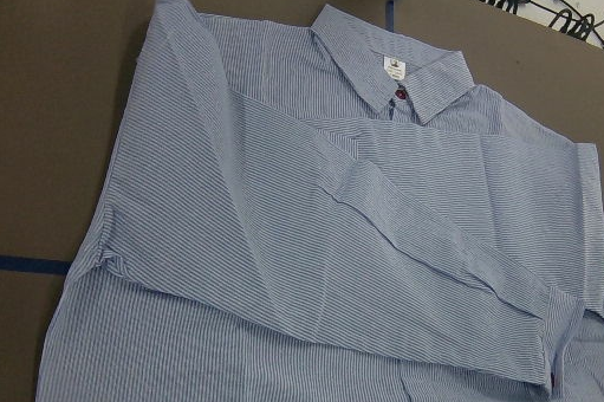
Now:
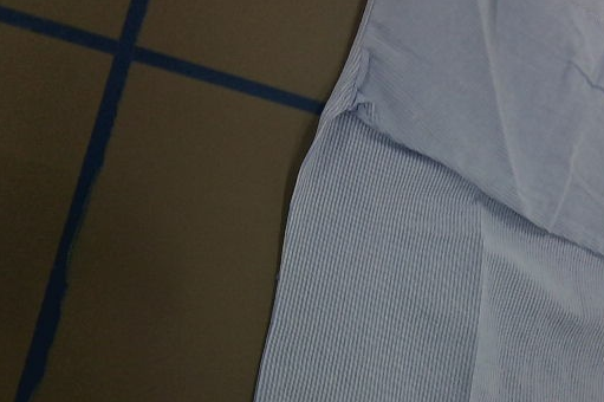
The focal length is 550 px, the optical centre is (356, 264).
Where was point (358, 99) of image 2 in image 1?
[106, 255]
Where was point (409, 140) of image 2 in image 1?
[160, 286]
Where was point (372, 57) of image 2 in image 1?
[116, 213]
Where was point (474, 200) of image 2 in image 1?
[235, 329]
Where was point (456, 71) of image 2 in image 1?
[201, 214]
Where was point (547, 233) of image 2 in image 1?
[313, 344]
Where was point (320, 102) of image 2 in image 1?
[67, 262]
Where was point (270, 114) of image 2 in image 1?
[8, 287]
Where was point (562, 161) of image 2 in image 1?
[318, 275]
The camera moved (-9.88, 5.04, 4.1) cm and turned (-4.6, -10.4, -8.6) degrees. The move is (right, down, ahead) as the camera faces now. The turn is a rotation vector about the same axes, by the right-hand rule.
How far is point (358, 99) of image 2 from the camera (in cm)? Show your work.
Same point in image 1: (106, 255)
Lens distortion: small
Corrected for the turn = (106, 255) rotated by (4.6, 10.4, 8.6) degrees = (224, 185)
Parallax in x = 224 - 358 = -134 px
Pixels from centre = 224 - 356 = -132 px
Depth = (focal length × move right - pixels from centre × move ahead) / parallax = (550 × (-9.88) - (-132) × 4.1) / (-134) = (-5434 - (-541.2)) / (-134) = -4892.8 / (-134) = 36.5 cm
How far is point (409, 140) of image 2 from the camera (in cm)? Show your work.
Same point in image 1: (160, 286)
Lens distortion: small
Corrected for the turn = (160, 286) rotated by (4.6, 10.4, 8.6) degrees = (268, 221)
Parallax in x = 268 - 409 = -141 px
Pixels from centre = 268 - 356 = -88 px
Depth = (focal length × move right - pixels from centre × move ahead) / parallax = (550 × (-9.88) - (-88) × 4.1) / (-141) = (-5434 - (-360.8)) / (-141) = -5073.2 / (-141) = 36.0 cm
